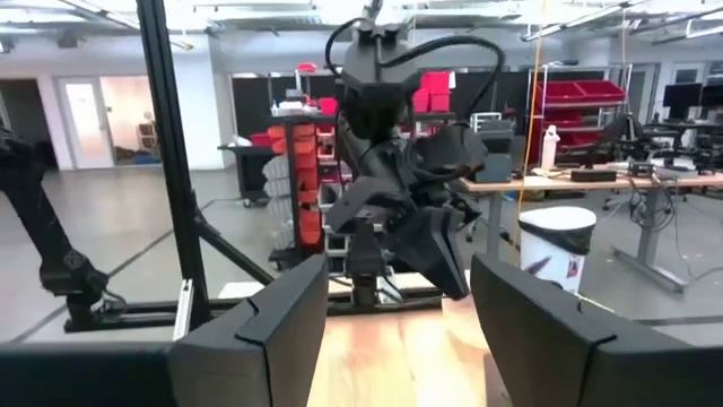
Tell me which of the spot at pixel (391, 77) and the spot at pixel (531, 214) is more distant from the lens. The spot at pixel (531, 214).
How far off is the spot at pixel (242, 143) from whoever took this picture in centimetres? Its depth is about 436 centimetres.
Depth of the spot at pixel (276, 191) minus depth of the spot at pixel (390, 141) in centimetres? Around 250 centimetres deeper.
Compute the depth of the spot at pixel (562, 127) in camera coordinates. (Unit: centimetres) I'd say 487 centimetres.
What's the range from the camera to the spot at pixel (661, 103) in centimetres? It's roughly 464 centimetres from the lens.
